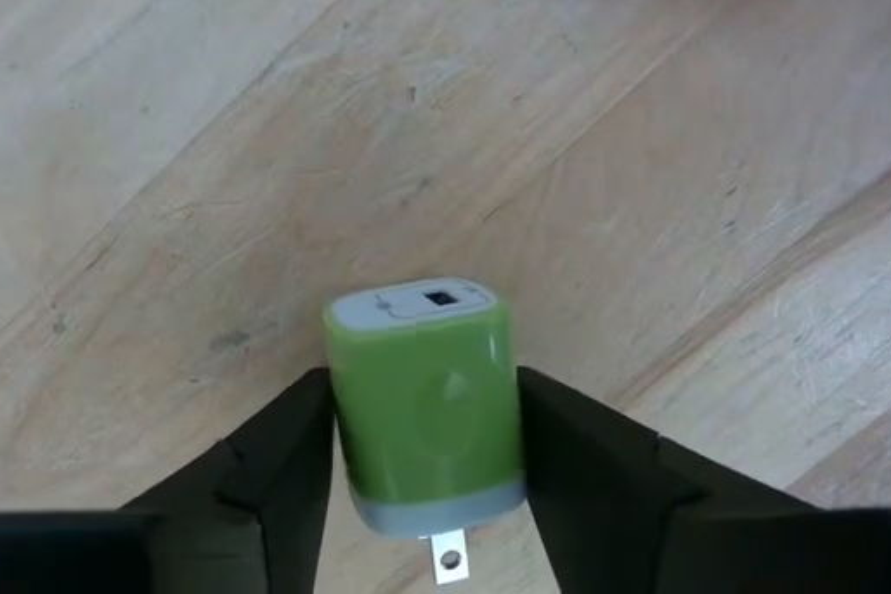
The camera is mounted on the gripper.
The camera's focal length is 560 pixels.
| offset from gripper axis to the small green charger block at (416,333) | left: 2 mm, up: 21 mm |
| lateral and vertical gripper move to the metal prong | right: 8 mm, down: 38 mm |
